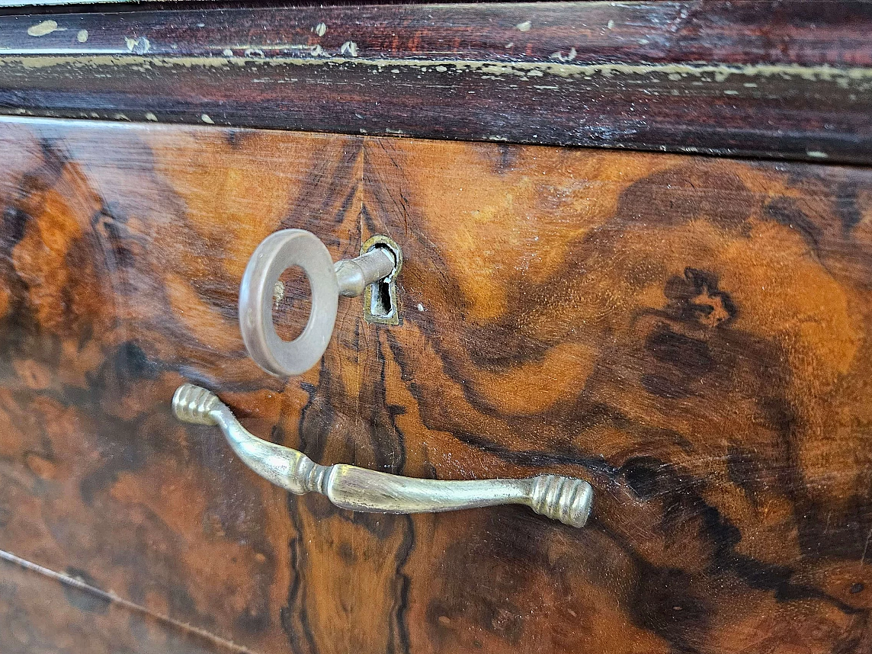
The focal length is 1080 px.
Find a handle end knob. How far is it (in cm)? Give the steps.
Position in the image: (562, 498)
Endpoints: (532, 488), (589, 508)
Apparent span = √((589 − 532)² + (508 − 488)²) = 60 px
Real span ≈ 1.4 cm
Distance = focal length × real span ÷ apparent span = 1080 × 1.4 ÷ 60 = 25.2 cm
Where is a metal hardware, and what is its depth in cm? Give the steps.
Position in the image: (380, 483)
Endpoints: (176, 415), (585, 518)
Apparent span = √((585 − 176)² + (518 − 415)²) = 422 px
Real span ≈ 10.4 cm
Distance = focal length × real span ÷ apparent span = 1080 × 10.4 ÷ 422 = 26.6 cm
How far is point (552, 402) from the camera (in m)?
0.256
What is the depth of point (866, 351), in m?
0.221
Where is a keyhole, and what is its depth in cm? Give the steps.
Position in the image: (383, 286)
Endpoints: (380, 322), (385, 236)
Apparent span = √((385 − 380)² + (322 − 236)²) = 86 px
Real span ≈ 2.2 cm
Distance = focal length × real span ÷ apparent span = 1080 × 2.2 ÷ 86 = 27.6 cm
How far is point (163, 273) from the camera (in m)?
0.297
